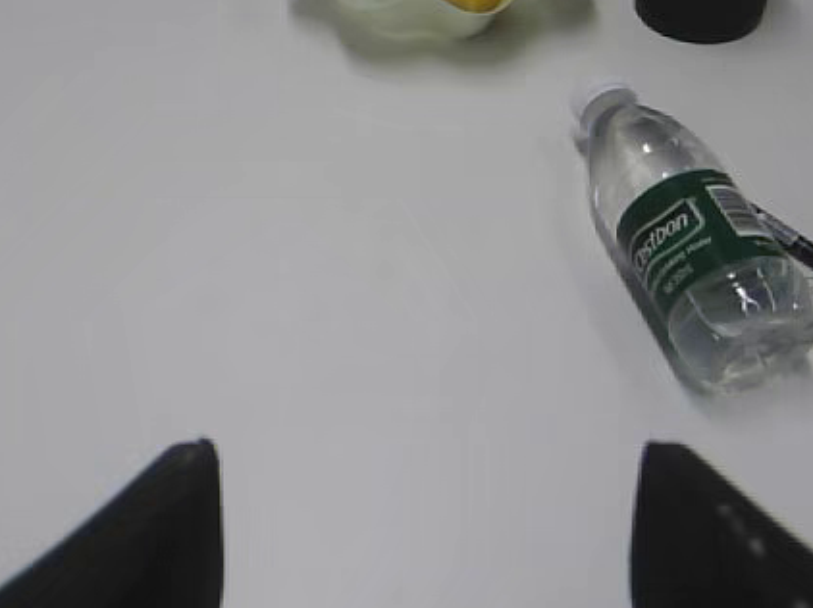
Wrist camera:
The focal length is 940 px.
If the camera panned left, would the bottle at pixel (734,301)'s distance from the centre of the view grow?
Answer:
yes
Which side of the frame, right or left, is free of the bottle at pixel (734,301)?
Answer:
left
